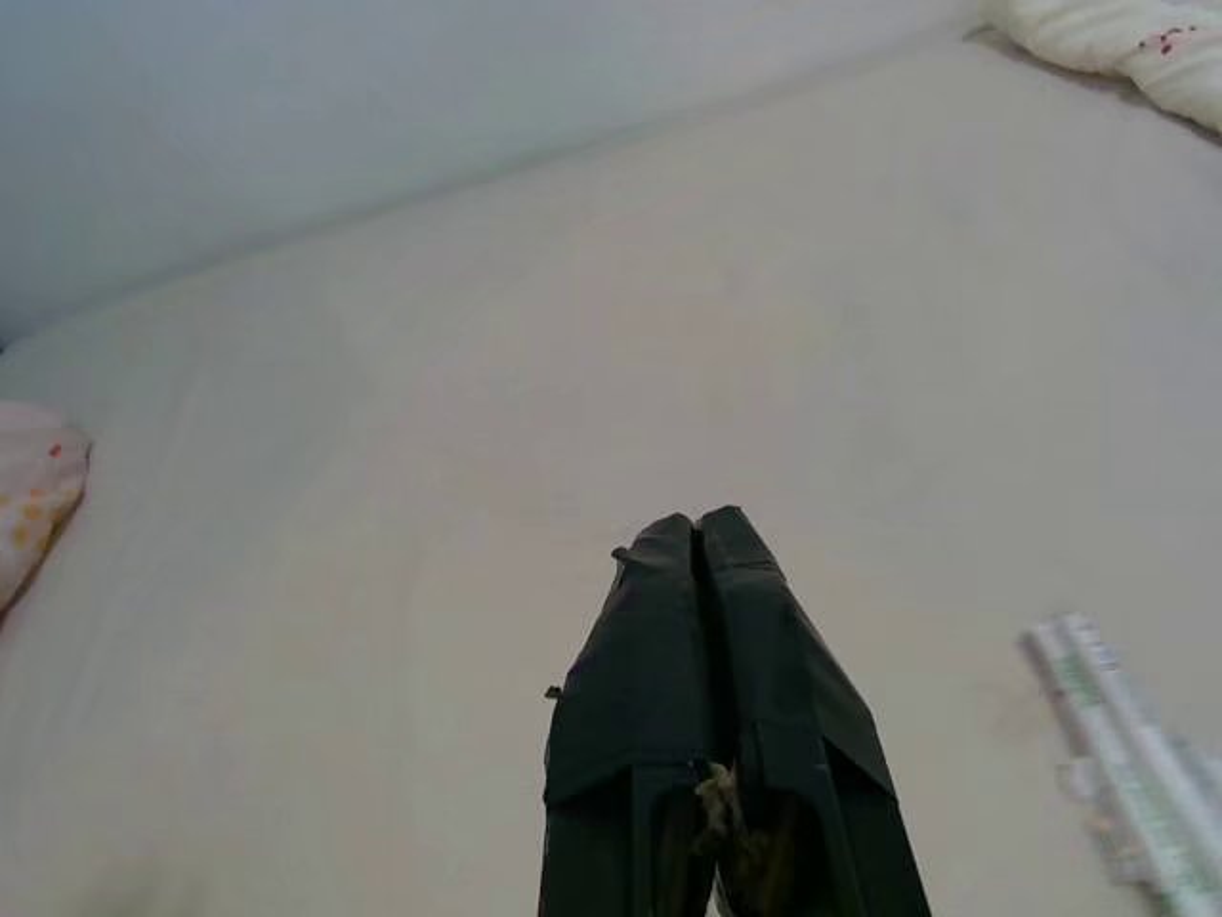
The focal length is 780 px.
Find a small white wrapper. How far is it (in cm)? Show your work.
Position in the image: (1121, 763)
Opposite edges: (1077, 798), (1184, 739)
Size in the image = sqrt((1184 - 1077)**2 + (798 - 739)**2) = 122 px
True size ~ 5.0 cm
Distance from the camera = focal length * true size / size in the image = 780 * 5.0 / 122 = 32.0 cm
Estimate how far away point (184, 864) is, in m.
0.402
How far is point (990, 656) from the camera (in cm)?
35.9
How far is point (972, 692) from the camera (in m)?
0.350
